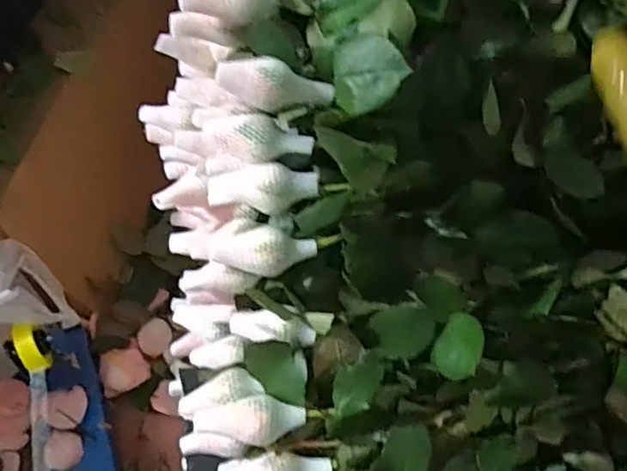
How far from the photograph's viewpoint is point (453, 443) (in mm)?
469

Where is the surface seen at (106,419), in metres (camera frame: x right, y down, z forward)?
(-0.219, 0.194, 0.639)

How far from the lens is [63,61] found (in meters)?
0.666

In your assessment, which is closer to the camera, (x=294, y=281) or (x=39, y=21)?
(x=294, y=281)

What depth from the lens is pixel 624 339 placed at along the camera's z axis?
1.490 feet

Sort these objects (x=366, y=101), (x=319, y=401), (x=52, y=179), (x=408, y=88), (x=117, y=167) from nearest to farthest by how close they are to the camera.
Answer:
(x=366, y=101) < (x=408, y=88) < (x=319, y=401) < (x=52, y=179) < (x=117, y=167)

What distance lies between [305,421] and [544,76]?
0.317 meters

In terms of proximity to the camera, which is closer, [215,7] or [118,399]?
[215,7]

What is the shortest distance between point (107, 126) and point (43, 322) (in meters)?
0.242

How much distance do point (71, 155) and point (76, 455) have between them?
0.315m

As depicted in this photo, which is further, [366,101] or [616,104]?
[366,101]

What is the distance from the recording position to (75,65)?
2.222 ft

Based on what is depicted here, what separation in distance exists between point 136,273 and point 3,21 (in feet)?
1.034

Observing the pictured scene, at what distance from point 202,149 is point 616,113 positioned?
12.64 inches

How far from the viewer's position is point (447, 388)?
0.468m

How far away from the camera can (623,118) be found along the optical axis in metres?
0.308

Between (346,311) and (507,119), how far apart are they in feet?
0.632

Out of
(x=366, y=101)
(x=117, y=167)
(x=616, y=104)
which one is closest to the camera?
(x=616, y=104)

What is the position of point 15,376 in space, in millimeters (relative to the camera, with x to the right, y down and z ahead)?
(-328, 155, 666)

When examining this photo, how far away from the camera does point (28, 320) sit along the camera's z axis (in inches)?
23.42

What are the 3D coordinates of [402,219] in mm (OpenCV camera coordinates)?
(75, -13, 511)

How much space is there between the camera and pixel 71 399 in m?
0.626

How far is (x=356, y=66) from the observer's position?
0.368 meters
